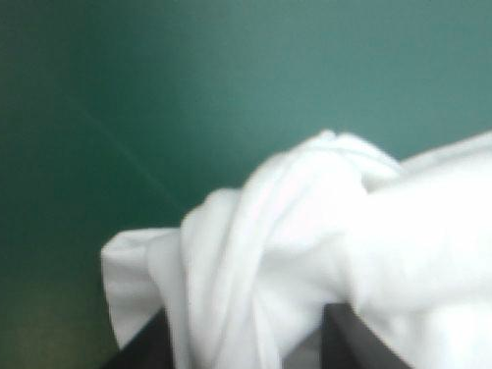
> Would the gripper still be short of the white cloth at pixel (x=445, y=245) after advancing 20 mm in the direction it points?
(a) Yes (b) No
b
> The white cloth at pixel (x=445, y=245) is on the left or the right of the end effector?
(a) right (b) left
a
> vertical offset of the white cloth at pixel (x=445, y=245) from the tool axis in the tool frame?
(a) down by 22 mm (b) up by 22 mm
b
